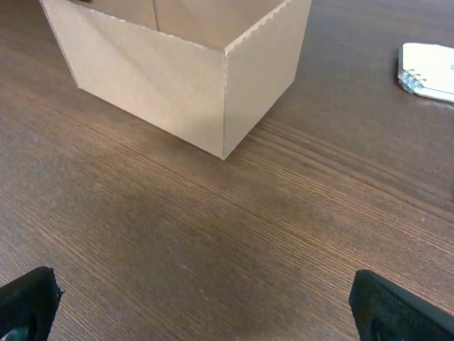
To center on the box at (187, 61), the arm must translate left.
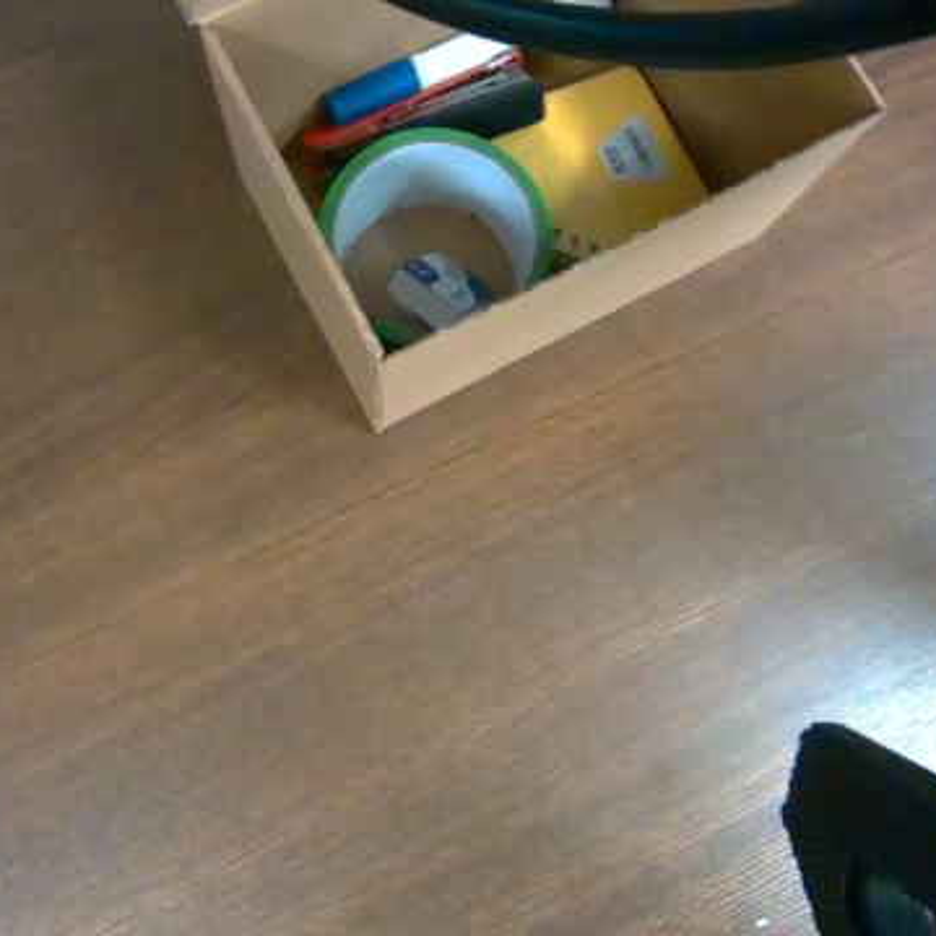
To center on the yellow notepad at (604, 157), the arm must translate right.
